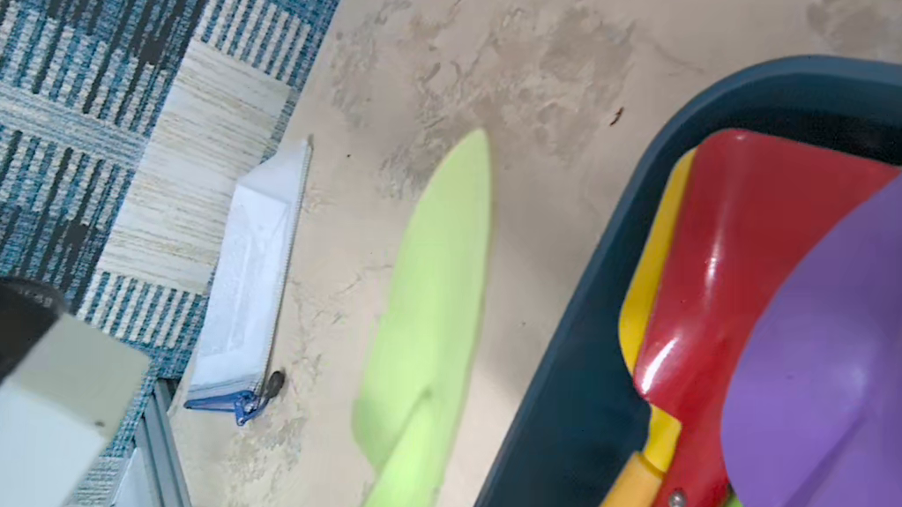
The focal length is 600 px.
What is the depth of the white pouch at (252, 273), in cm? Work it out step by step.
Actual span ≈ 24.7 cm
Edge pixels: (226, 412), (275, 154)
Apparent span = sqrt((275 - 226)^2 + (412 - 154)^2) = 263 px
Distance from the camera = focal length * actual span / apparent span = 600 * 24.7 / 263 = 56.3 cm
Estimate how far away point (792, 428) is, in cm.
16.4
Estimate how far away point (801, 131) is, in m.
0.20
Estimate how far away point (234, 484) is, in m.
0.51
